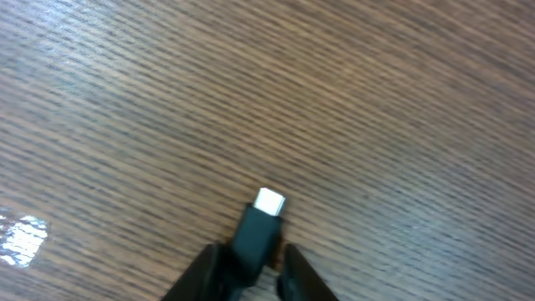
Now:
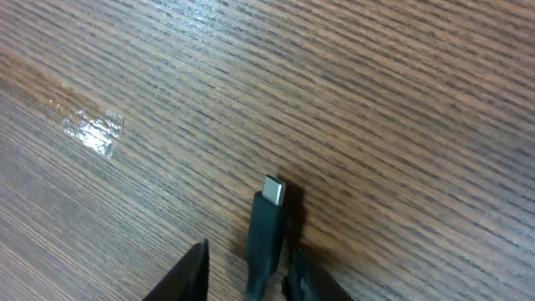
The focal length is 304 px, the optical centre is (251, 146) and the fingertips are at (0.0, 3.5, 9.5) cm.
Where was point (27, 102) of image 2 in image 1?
out of view
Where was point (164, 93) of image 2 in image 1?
[103, 195]
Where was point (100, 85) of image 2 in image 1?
[15, 187]
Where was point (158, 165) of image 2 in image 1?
[95, 270]
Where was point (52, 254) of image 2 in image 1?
out of view
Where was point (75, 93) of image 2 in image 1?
out of view
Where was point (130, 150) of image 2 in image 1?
[57, 256]
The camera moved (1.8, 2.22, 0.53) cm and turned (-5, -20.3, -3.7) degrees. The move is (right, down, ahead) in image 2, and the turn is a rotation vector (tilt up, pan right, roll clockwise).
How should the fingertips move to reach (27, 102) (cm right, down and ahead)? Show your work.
In image 1: out of view, so can't triangulate
Depth by eye ≈ 12.3 cm
Right of the camera = (x − centre x) × depth / focal length = (27 − 251) × 12.3 / 304 = -9.1 cm
Down from the camera = (y − centre y) × depth / focal length = (102 − 146) × 12.3 / 304 = -1.8 cm
From the fingertips = (right, down, depth) − fingertips = (-9.1, -1.8, 12.3) − (0.0, 3.5, 9.5) = (-9.1, -5.3, 2.8) cm
Is that point where the fingertips would close? no
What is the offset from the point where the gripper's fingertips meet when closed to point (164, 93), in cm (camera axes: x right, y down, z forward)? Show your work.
In image 1: (103, 195)
Lens distortion: small
Without the rotation = (103, 195) rotated by (5, 20.3, 3.7) degrees = (220, 159)
Shift in y = 159 − 93 = 66 px
Pixels from centre = 159 − 146 = 13 px
Depth = (focal length × move down − pixels from centre × move ahead) / shift = (304 × 2.22 − 13 × 0.53) / 66 = (674.88 − 6.89) / 66 = 667.99 / 66 = 10.1 cm
Right of the camera = (x − centre x) × depth / focal length = (164 − 251) × 10.1 / 304 = -2.9 cm
Down from the camera = (y − centre y) × depth / focal length = (93 − 146) × 10.1 / 304 = -1.8 cm
From the fingertips = (right, down, depth) − fingertips = (-2.9, -1.8, 10.1) − (0.0, 3.5, 9.5) = (-2.9, -5.3, 0.6) cm
Is that point where the fingertips would close? no
